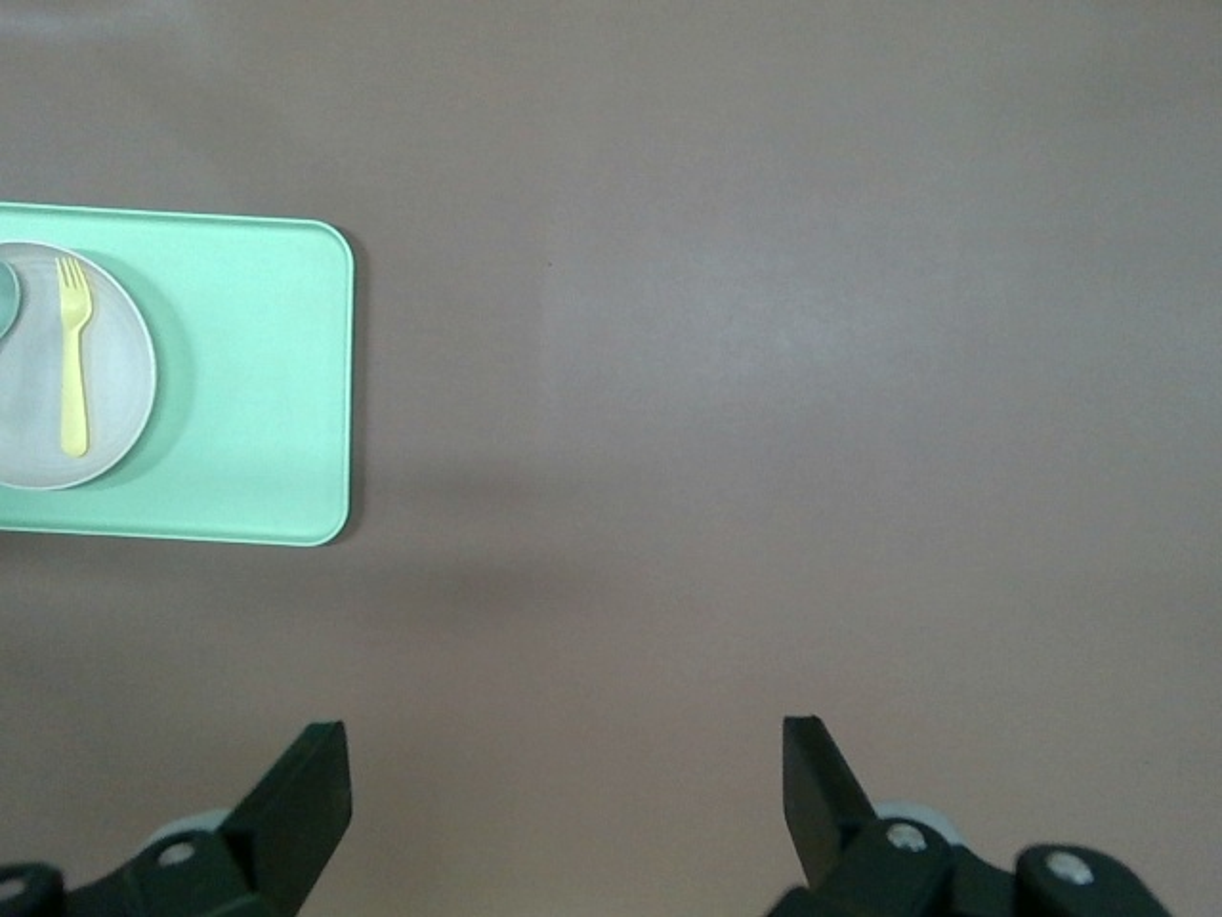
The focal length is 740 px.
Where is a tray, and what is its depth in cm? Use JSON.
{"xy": [251, 383], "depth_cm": 60.8}
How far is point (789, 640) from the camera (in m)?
0.63
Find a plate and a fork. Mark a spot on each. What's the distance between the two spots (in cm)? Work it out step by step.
Plate: pixel (115, 392), depth ≈ 60.6 cm
Fork: pixel (77, 352), depth ≈ 60.2 cm
Gap across the image ≈ 4.3 cm
Depth gap = 60.6 - 60.2 = 0.4 cm
Total distance = sqrt(gap across the image^2 + depth gap^2) = sqrt(4.3^2 + 0.4^2) = 4.3 cm
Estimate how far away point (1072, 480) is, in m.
0.62
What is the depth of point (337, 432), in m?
0.61
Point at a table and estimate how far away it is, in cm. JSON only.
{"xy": [558, 784], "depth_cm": 64.3}
